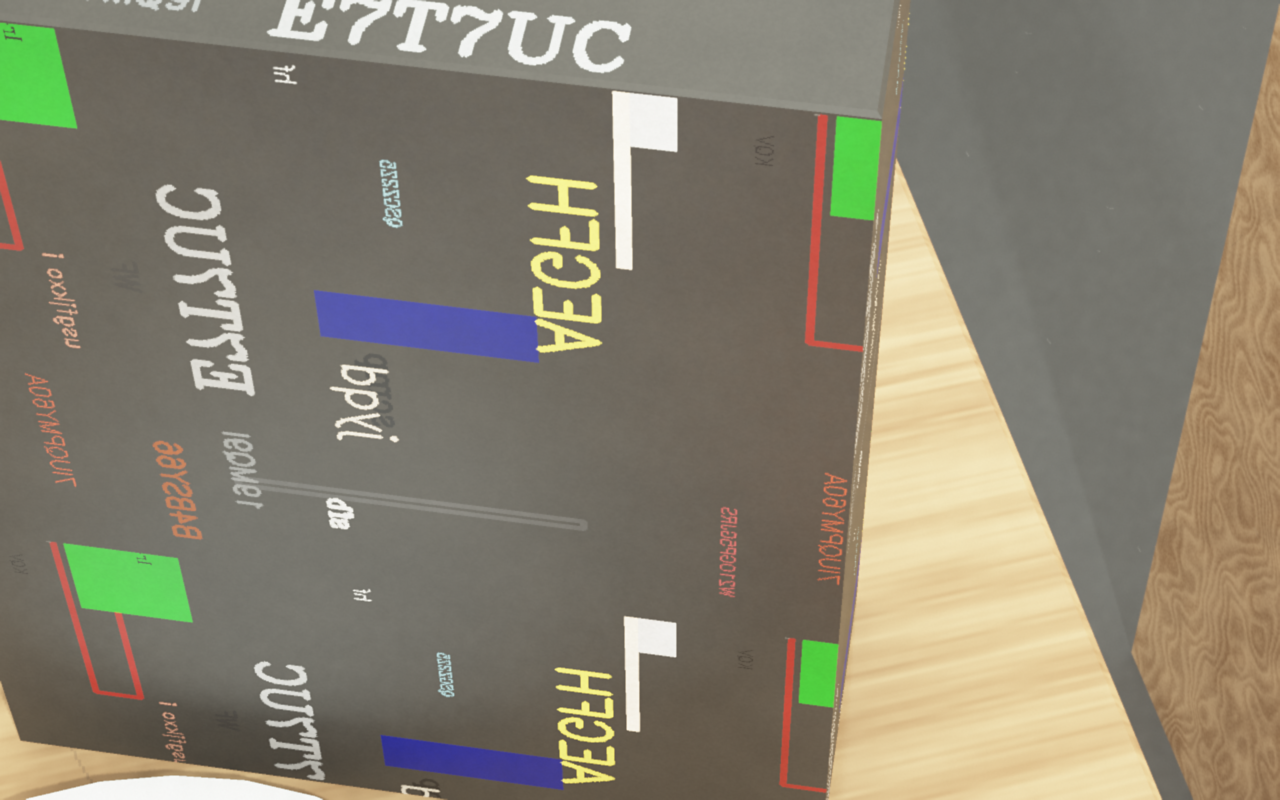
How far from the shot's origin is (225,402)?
1.649 feet

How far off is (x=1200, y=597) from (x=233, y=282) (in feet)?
3.421

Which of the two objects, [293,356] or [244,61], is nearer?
[244,61]

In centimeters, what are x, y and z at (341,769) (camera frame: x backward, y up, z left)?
(-59.7, -7.5, 6.0)

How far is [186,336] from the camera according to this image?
1.607 ft

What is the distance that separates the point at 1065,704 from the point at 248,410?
200 mm

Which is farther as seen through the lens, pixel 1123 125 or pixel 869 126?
pixel 1123 125

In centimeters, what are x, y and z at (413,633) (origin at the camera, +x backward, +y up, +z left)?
(-55.2, -4.4, 4.2)

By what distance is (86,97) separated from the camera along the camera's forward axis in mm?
446

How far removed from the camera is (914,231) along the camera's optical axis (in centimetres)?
69.2

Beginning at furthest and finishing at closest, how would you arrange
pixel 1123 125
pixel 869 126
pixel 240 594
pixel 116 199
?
pixel 1123 125 → pixel 240 594 → pixel 116 199 → pixel 869 126

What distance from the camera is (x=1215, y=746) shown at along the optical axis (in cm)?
147.9

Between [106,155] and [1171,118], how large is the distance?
4.707ft

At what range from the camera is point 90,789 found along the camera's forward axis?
58.6cm

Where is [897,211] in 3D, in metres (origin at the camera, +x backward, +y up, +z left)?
(-0.696, 0.044, -0.061)

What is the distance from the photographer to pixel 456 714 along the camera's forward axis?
0.573 m

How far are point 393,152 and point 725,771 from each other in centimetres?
17.7

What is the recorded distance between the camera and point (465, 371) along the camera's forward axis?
48.5cm

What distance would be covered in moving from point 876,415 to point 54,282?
231 millimetres

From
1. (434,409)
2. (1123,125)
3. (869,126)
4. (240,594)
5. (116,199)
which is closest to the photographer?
(869,126)

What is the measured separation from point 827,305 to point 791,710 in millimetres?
120

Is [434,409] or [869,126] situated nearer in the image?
[869,126]

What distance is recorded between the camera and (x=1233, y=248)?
4.300 ft
